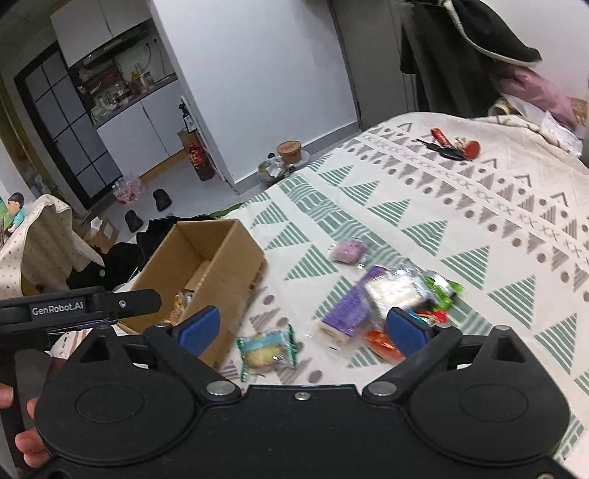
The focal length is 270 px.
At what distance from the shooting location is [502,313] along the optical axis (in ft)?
0.83

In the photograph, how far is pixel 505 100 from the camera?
54.8 centimetres

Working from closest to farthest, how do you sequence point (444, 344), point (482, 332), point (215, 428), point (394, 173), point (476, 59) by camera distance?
point (215, 428) → point (444, 344) → point (482, 332) → point (394, 173) → point (476, 59)

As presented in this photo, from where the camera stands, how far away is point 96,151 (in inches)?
89.87

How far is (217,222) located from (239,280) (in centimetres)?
9.8

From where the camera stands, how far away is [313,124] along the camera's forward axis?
1.60m

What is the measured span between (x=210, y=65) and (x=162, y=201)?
3.302 ft

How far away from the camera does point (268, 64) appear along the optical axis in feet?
4.16

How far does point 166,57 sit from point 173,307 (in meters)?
2.98

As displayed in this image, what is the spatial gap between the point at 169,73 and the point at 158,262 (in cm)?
285.8

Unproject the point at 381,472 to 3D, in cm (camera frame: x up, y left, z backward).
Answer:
(-3.9, -1.3, -3.3)

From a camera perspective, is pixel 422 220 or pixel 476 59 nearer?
pixel 422 220

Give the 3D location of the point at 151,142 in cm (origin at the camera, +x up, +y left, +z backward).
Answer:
(94.5, 141.7, -219.7)

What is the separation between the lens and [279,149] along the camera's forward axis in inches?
58.46

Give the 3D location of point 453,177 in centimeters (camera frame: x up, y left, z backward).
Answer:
(12.3, -28.6, -45.2)

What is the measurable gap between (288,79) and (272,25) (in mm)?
341

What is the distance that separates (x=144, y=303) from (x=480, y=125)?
699 millimetres

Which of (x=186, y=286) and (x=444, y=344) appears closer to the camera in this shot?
(x=444, y=344)

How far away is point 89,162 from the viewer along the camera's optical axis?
2.29 metres

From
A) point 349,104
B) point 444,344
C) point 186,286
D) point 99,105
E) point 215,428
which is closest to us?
point 215,428

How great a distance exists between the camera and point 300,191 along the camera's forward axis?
22.46 inches

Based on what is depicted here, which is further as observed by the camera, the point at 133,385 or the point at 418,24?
the point at 418,24

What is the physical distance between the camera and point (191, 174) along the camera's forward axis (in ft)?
6.69
